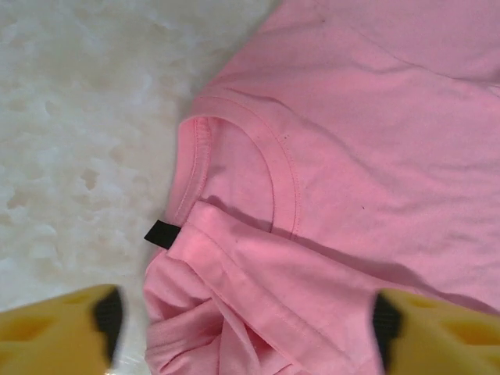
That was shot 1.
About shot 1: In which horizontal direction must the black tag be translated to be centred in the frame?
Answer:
right
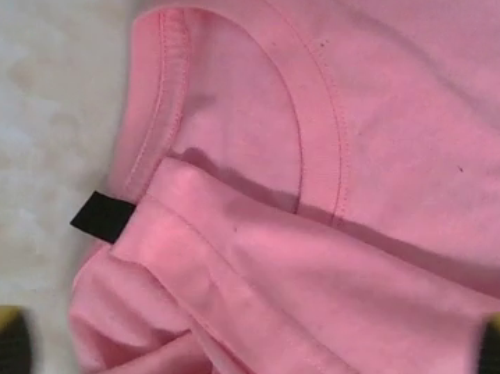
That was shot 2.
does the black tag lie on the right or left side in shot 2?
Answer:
left
